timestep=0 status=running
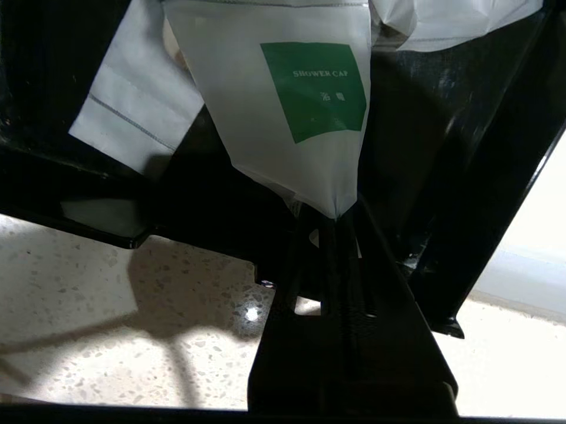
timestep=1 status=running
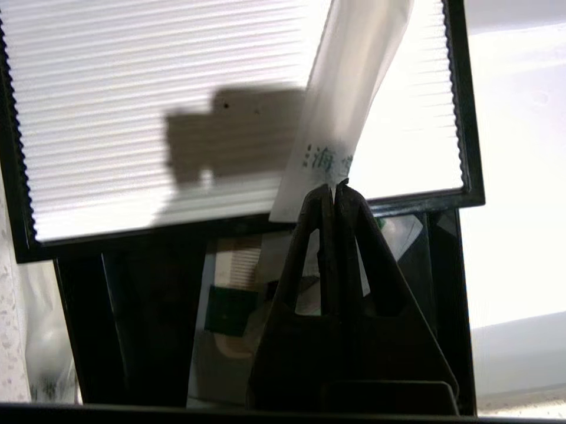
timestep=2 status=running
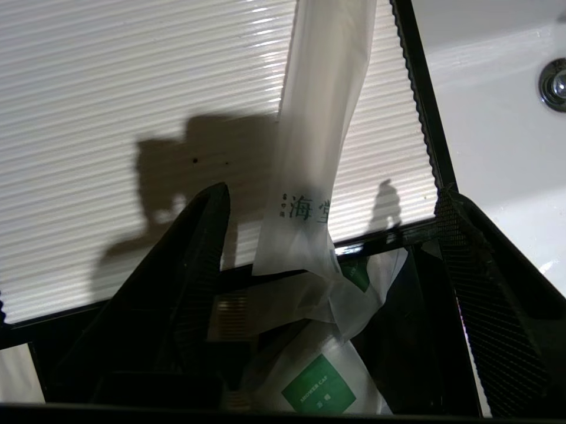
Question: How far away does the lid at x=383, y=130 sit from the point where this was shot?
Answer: The camera is 18.3 cm from the lid at x=383, y=130.

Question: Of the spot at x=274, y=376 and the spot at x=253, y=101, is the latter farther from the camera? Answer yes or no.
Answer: no

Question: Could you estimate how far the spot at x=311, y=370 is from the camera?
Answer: About 19.9 cm from the camera.

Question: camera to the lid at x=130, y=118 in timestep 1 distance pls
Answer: About 17.7 cm from the camera.

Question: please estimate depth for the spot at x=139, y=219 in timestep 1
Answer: Maybe 17.9 cm.

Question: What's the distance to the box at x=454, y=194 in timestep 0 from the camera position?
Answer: That's 16.5 cm.

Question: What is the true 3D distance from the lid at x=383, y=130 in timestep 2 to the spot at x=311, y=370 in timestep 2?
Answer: I'd say 12.8 cm.

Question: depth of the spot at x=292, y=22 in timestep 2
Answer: Looks like 17.8 cm.

